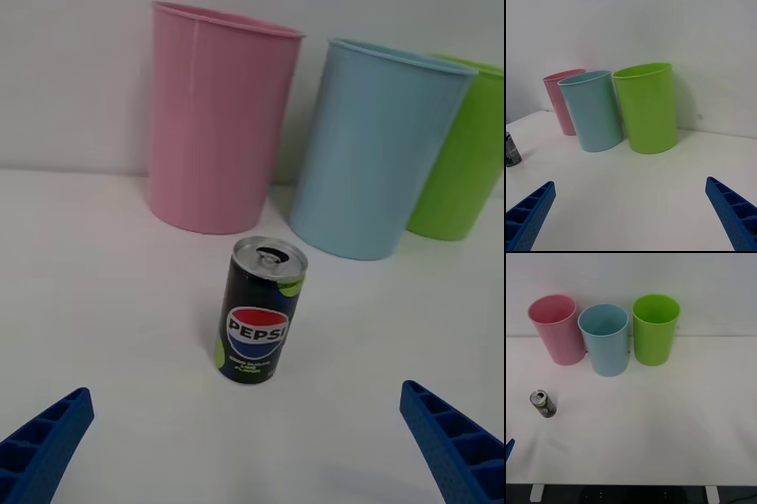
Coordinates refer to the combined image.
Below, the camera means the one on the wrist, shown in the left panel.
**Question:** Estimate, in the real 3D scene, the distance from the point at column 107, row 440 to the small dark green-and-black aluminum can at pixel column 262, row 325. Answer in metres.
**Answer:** Close to 0.122 m.

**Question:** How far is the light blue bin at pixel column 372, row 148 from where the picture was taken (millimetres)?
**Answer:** Around 446 mm.

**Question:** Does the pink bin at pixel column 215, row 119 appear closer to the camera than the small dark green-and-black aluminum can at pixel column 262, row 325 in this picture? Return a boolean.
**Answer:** false

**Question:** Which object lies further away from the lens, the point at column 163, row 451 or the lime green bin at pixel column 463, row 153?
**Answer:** The lime green bin at pixel column 463, row 153, by depth.

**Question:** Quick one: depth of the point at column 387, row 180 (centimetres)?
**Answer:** Its depth is about 46.0 cm.

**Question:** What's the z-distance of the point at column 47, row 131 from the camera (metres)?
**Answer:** About 0.556 m from the camera.

